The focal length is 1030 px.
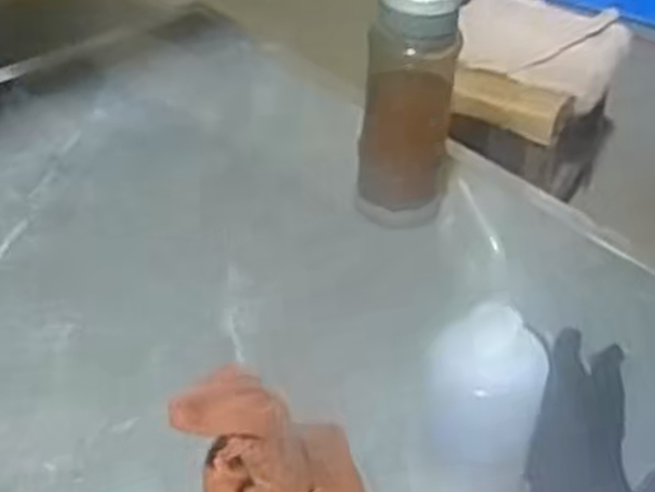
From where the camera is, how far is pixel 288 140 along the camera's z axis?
3.323ft

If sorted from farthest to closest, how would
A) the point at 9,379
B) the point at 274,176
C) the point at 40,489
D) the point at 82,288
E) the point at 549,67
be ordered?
the point at 549,67, the point at 274,176, the point at 82,288, the point at 9,379, the point at 40,489

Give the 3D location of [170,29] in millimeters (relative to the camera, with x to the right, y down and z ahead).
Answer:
(-184, -253, 1196)

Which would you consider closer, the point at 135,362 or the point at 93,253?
the point at 135,362

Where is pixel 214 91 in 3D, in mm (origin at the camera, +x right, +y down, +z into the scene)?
(-119, -163, 1078)

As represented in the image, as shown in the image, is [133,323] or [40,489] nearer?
[40,489]

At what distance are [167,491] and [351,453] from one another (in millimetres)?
126

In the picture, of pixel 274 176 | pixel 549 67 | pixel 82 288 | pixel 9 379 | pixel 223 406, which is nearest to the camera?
pixel 223 406

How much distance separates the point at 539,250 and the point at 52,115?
0.50 m

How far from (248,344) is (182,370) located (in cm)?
5.8

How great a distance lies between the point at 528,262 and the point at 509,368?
1.011ft

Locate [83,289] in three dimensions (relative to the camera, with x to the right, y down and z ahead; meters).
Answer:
(-0.199, 0.035, 0.844)

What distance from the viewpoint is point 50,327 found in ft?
2.65

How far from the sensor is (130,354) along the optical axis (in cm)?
78.7

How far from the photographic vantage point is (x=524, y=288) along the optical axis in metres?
0.88

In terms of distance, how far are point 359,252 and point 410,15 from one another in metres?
0.21

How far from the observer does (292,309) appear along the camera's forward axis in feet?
2.76

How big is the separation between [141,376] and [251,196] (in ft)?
0.77

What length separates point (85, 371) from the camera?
77.0cm

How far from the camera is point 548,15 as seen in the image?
64.73 inches

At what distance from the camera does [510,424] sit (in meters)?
0.64

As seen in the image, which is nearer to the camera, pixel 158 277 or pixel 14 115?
pixel 158 277

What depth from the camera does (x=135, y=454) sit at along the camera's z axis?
716mm
